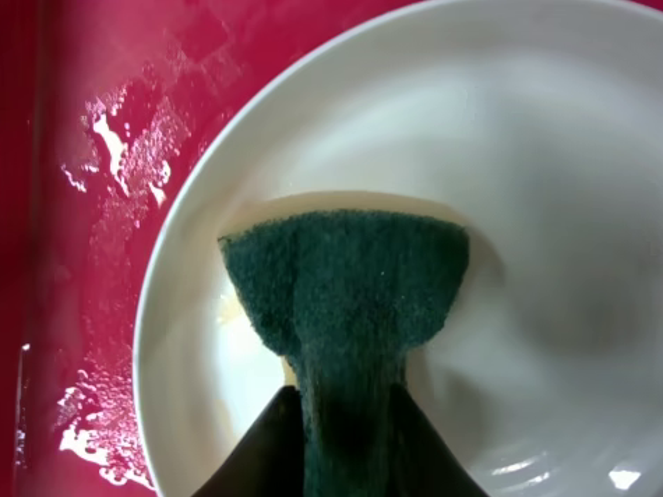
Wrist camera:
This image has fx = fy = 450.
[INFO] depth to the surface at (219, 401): 127 mm
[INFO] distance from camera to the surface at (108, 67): 119 mm
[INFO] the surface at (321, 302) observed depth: 96 mm
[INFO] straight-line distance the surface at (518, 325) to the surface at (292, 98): 86 mm
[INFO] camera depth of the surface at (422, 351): 125 mm
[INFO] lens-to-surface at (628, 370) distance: 128 mm
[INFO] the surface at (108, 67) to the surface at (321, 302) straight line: 84 mm
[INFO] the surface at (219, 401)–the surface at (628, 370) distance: 118 mm
